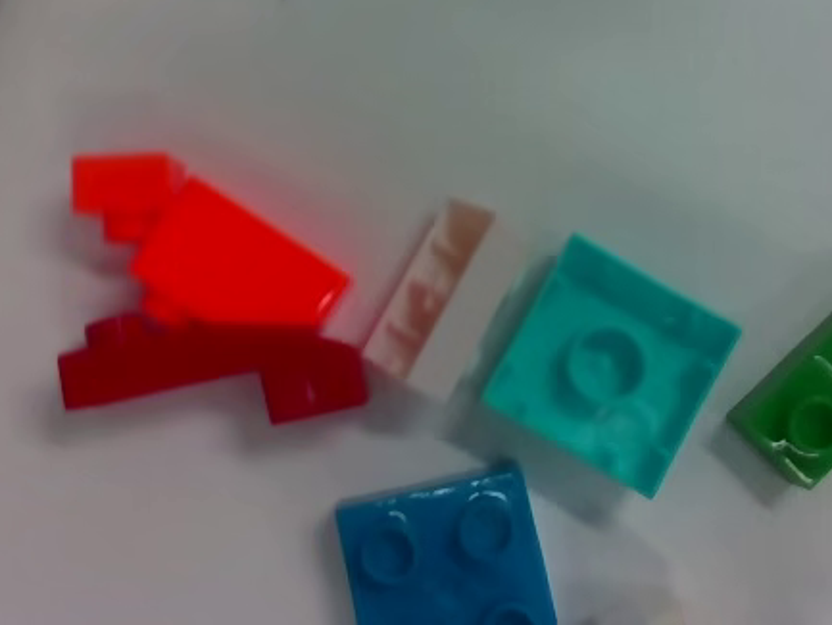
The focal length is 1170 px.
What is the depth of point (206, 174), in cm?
20.6
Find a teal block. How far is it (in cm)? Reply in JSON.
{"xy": [608, 362], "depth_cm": 19.3}
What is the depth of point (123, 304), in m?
0.203
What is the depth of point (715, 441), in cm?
20.1
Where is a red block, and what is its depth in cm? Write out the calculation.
Location: (204, 262)
Edges: (150, 231), (303, 327)
Apparent size = √((303 - 150)² + (327 - 231)²) = 181 px
Actual size ≈ 2.9 cm
Depth = focal length × actual size / apparent size = 1170 × 2.9 / 181 = 18.7 cm
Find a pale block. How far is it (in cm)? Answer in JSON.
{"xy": [429, 293], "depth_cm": 19.6}
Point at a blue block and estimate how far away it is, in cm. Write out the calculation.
Location: (446, 560)
Edges: (347, 584), (538, 541)
Apparent size = √((538 - 347)² + (584 - 541)²) = 196 px
Actual size ≈ 3.1 cm
Depth = focal length × actual size / apparent size = 1170 × 3.1 / 196 = 18.5 cm
